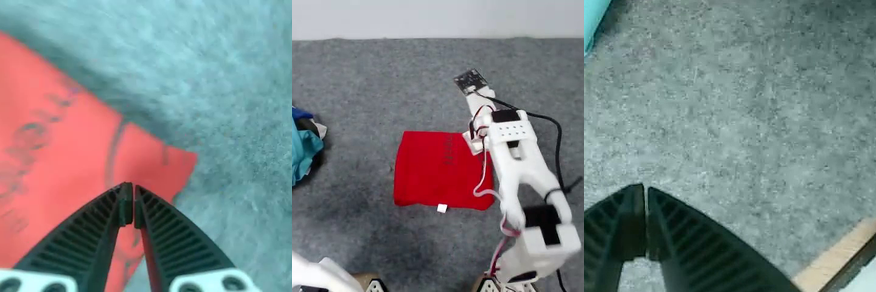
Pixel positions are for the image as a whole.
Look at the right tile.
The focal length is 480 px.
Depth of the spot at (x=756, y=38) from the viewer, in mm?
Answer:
212mm.
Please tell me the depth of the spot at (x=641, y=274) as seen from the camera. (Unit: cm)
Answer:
25.1cm.
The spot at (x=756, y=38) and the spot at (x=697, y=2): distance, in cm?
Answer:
3.1cm.
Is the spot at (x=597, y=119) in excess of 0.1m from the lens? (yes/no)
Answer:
Yes.
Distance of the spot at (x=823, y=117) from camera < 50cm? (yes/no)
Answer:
Yes.
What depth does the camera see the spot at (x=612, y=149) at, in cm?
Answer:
23.3cm.
